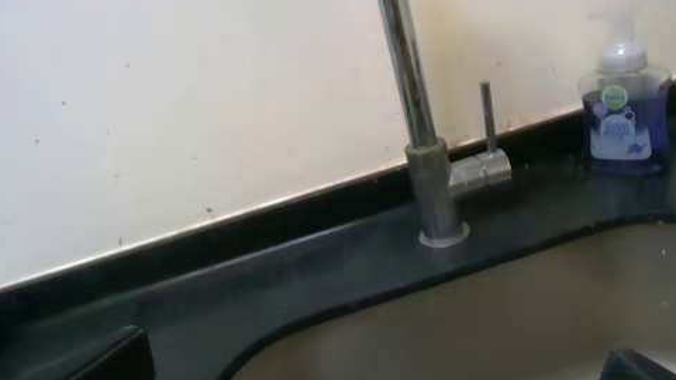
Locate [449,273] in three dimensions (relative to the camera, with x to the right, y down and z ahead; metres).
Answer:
(0.093, 0.069, 0.373)

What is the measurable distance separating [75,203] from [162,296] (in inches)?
5.15

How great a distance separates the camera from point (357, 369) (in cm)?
39.1

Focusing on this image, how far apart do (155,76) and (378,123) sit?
0.220 meters

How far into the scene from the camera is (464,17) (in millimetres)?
460

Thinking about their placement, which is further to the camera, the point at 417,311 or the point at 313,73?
the point at 313,73

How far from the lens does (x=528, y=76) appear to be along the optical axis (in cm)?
48.5

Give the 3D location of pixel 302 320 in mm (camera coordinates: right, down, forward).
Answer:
(-28, 106, 376)

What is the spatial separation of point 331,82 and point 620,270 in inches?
12.68

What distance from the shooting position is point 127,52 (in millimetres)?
447

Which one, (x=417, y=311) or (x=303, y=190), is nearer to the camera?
(x=417, y=311)

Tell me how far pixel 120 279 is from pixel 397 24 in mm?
382

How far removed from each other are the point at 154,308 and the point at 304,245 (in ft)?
0.523

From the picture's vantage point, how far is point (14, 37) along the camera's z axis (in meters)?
0.438

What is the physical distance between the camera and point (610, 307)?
1.296 ft

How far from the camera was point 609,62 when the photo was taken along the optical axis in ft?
1.391

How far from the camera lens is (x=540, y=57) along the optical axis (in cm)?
48.0

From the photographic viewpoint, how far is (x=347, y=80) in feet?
1.533

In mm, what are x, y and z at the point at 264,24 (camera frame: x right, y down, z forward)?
(-69, -156, 446)

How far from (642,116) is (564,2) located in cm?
14.4

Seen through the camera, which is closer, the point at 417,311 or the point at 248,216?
the point at 417,311
